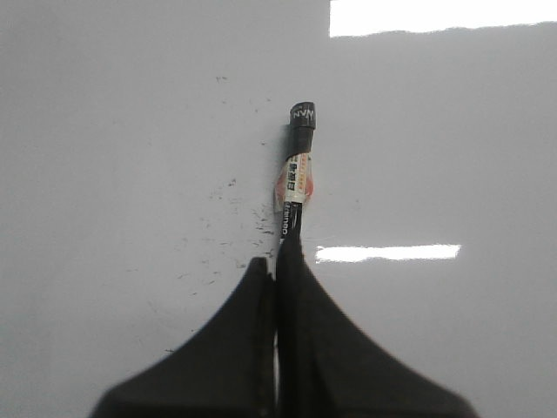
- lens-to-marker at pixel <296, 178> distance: 32.0 cm
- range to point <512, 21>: 36.6 cm
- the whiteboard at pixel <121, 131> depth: 35.8 cm
